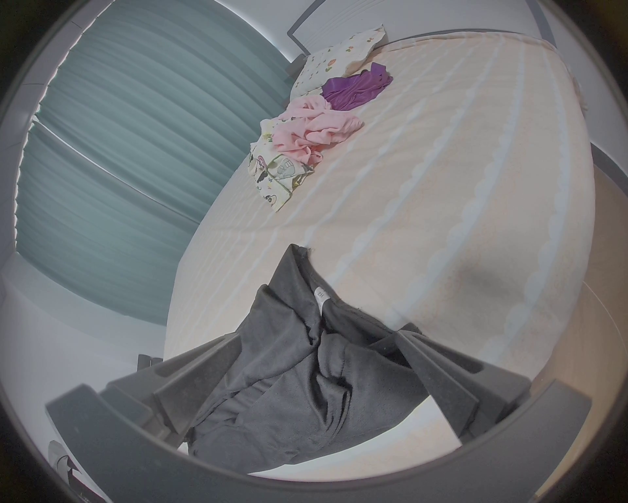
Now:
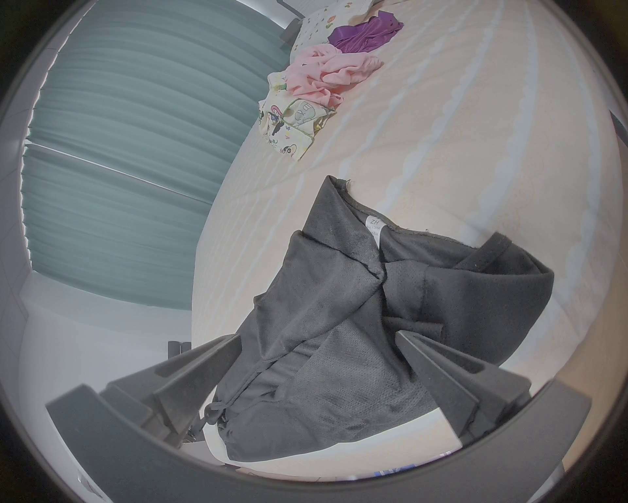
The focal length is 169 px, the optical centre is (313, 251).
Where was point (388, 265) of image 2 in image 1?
[322, 334]
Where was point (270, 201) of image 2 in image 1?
[248, 245]
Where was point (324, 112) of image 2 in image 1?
[303, 171]
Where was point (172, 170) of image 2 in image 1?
[165, 184]
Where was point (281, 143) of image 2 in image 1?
[263, 191]
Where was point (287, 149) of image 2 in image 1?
[269, 198]
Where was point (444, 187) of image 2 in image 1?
[380, 272]
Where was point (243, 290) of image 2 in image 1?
[216, 323]
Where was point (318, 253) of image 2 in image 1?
[276, 310]
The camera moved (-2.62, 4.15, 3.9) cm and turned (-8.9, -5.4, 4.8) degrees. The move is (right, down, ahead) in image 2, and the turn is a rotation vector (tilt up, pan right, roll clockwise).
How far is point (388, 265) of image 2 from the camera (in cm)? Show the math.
Same point in image 1: (322, 334)
Lens distortion: small
Without the rotation = (322, 334) rotated by (8.9, 5.4, -4.8) degrees = (343, 303)
Disparity in x = 343 - 388 = -45 px
Pixels from centre = 343 - 313 = 30 px
Depth = (focal length * move right - pixels from centre * move ahead) / disparity = (169 * (-2.62) - 30 * 3.9) / (-45) = (-442.78 - 117) / (-45) = -559.78 / (-45) = 12.4 cm
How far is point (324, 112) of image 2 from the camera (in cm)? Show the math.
Same point in image 1: (303, 171)
Lens distortion: too large to triangulate
Estimated depth ~ 24.6 cm
